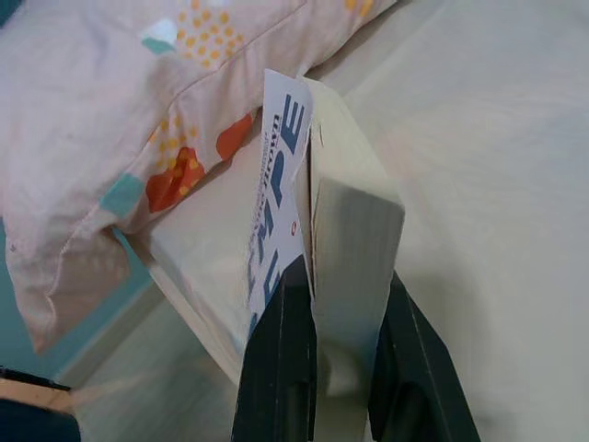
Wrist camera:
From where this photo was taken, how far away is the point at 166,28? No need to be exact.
29 centimeters
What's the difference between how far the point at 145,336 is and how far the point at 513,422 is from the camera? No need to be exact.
72 centimeters
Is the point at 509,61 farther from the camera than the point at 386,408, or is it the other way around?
the point at 509,61
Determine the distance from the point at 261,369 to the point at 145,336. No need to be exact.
94 centimeters
